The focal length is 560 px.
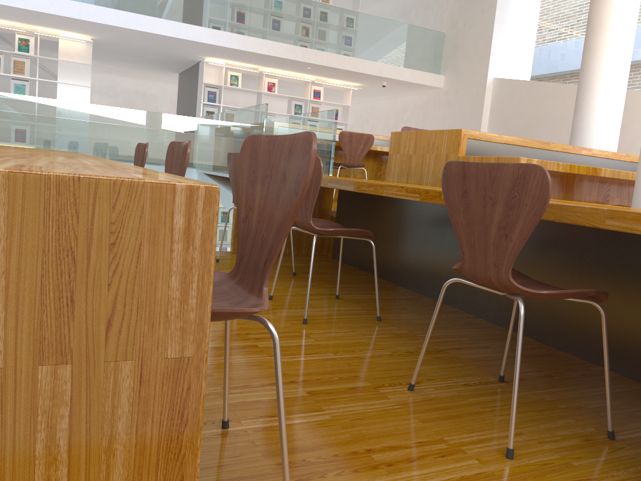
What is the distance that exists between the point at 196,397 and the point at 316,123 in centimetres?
419

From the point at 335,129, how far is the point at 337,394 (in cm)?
299

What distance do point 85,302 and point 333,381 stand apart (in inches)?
52.2

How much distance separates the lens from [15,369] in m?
0.43

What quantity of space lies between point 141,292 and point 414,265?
2.82m

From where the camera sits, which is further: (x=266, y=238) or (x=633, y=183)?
(x=633, y=183)

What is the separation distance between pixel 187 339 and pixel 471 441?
1.10 meters

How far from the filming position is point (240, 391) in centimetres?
155

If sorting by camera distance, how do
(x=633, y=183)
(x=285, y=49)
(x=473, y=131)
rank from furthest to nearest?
(x=285, y=49) → (x=633, y=183) → (x=473, y=131)

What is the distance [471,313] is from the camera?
2.75 meters

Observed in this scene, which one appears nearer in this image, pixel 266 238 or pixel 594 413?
pixel 266 238

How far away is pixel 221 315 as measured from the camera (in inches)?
34.4

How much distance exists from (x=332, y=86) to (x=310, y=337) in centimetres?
905

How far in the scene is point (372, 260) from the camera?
3.61 m

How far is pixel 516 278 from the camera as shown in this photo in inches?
64.6

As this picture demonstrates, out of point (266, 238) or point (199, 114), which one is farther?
point (199, 114)

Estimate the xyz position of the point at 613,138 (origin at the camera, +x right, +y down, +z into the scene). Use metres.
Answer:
(2.75, -0.96, 5.22)

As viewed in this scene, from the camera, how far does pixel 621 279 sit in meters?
2.03

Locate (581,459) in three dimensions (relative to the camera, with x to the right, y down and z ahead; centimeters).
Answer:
(63, 53, 134)

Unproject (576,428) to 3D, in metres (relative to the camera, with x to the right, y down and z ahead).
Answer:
(0.70, 0.51, 1.52)

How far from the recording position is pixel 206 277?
1.59ft

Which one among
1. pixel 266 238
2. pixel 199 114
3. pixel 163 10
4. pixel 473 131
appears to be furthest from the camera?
pixel 199 114

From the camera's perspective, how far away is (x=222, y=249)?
10024mm
